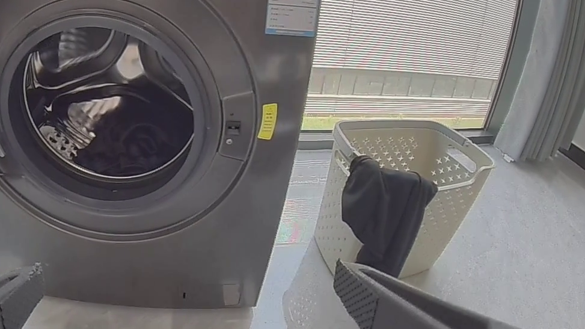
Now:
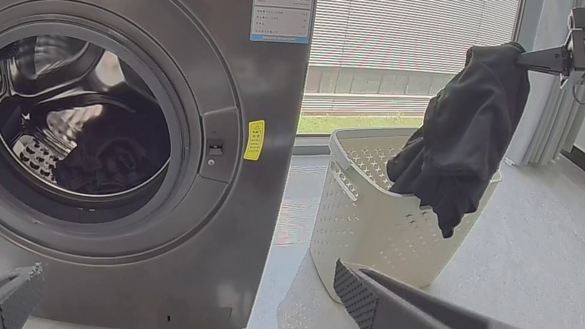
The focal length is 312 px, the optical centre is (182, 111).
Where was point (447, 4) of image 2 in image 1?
[446, 6]
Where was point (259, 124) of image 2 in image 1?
[272, 107]
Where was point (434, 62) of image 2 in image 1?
[433, 64]
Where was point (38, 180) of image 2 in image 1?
[66, 163]
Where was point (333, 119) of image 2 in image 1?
[335, 118]
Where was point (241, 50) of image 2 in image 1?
[257, 43]
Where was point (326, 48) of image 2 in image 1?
[329, 50]
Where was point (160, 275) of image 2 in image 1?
[179, 251]
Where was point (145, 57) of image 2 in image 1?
[174, 46]
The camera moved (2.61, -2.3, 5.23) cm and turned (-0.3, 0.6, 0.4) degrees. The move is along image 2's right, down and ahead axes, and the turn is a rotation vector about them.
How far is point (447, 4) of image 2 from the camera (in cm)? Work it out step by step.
Match in image 1: (446, 6)
Lens distortion: too large to triangulate
Depth ~ 104.0 cm
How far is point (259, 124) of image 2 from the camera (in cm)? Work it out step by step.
Match in image 1: (272, 107)
Lens distortion: small
Without the rotation = (272, 107) rotated by (0.3, -0.6, -0.4) degrees = (268, 105)
Shift in y = 105 - 124 = -19 px
Pixels from centre = 105 - 111 = -6 px
Depth = (focal length * move down - pixels from centre * move ahead) / shift = (312 * (-2.3) - (-6) * 5.23) / (-19) = (-717.6 - (-31.38)) / (-19) = -686.22 / (-19) = 36.1 cm
